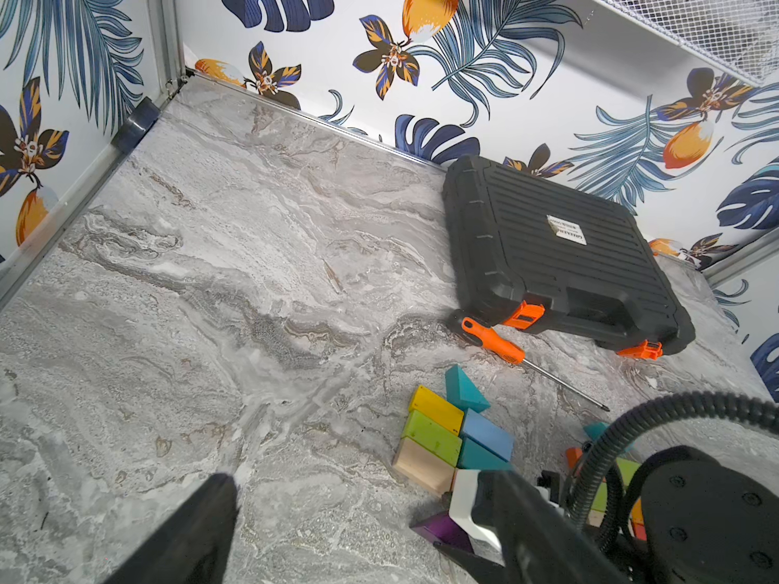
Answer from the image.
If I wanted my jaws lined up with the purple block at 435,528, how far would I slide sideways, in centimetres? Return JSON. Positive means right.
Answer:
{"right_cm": 6.4}
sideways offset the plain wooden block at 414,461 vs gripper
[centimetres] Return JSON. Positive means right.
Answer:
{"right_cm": 4.8}
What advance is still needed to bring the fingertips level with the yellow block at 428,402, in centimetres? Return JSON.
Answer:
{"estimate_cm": 23.8}
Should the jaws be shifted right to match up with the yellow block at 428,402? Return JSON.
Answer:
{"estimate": true}
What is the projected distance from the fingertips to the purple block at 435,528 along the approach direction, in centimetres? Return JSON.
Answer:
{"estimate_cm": 13.6}
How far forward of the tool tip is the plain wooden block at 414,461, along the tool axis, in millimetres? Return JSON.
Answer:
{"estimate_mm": 182}
